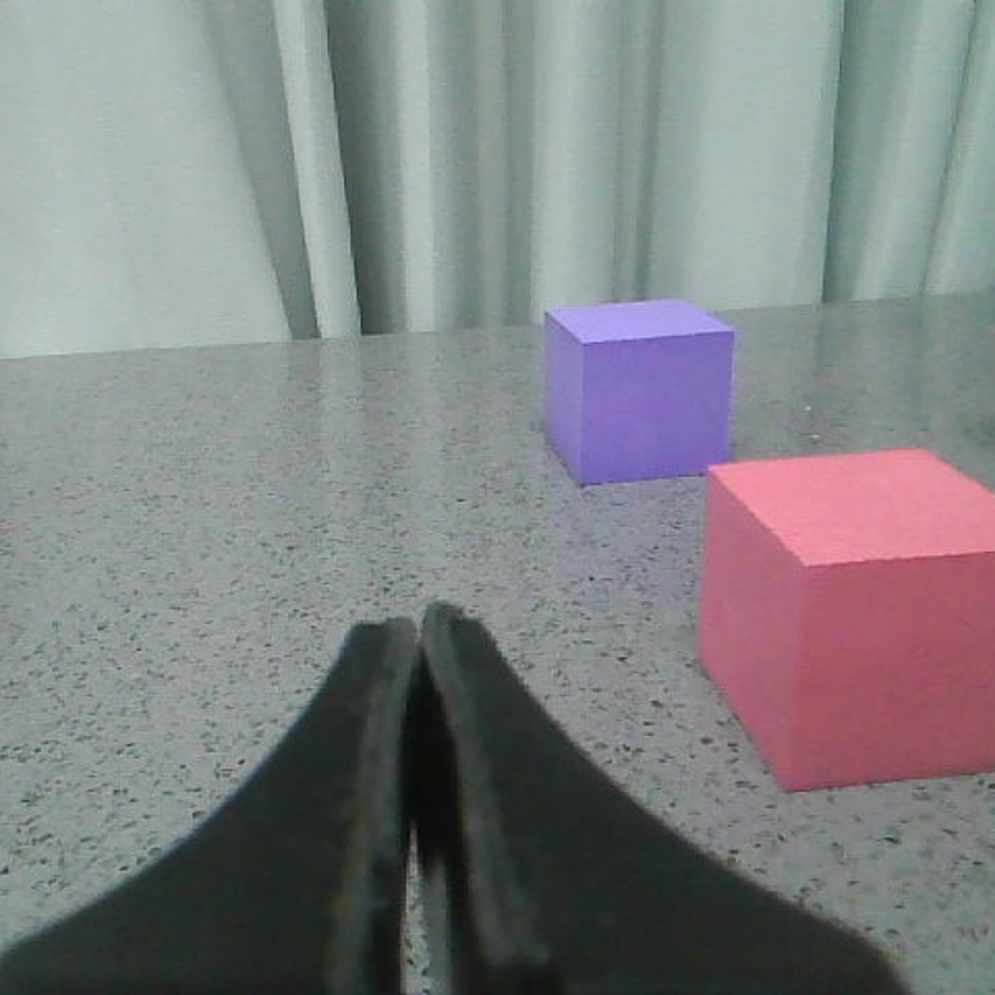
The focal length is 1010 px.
Seen from the camera, of the purple cube located at (x=635, y=372) and the pink-red cube located at (x=879, y=612) the further one is the purple cube.
The estimated width of the purple cube located at (x=635, y=372) is 0.077 m.
